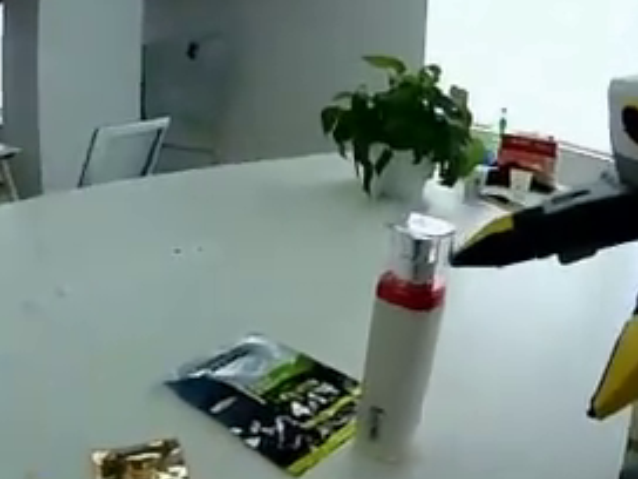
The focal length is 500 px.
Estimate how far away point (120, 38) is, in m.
2.603
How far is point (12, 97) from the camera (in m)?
2.515
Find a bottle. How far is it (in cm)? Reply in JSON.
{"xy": [409, 287], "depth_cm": 28.4}
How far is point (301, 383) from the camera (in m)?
0.411
